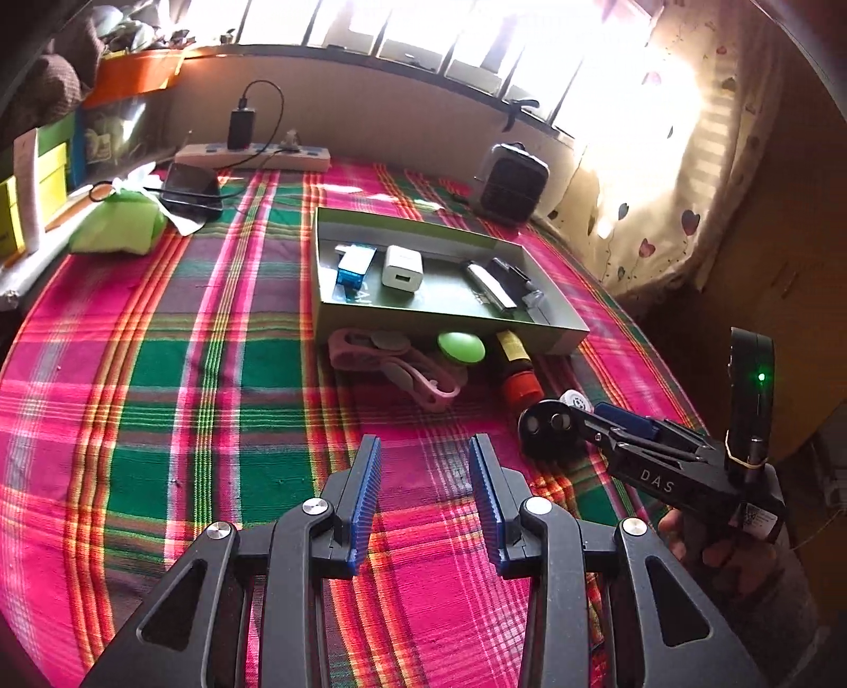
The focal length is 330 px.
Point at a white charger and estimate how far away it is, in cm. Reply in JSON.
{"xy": [404, 263], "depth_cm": 26.5}
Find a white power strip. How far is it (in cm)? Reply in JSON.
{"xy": [307, 159], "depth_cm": 40.6}
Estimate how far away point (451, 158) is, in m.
0.594
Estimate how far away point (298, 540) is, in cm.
6.4
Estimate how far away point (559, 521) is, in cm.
6.9
